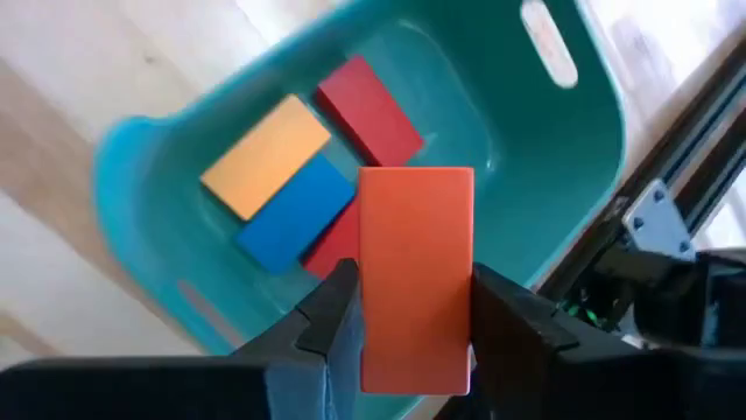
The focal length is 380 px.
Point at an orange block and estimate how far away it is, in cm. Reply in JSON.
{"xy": [415, 198], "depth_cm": 9.0}
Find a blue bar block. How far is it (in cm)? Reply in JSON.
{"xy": [286, 225], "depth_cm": 18.7}
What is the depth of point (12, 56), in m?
0.157
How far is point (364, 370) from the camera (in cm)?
9.2
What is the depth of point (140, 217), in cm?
17.7
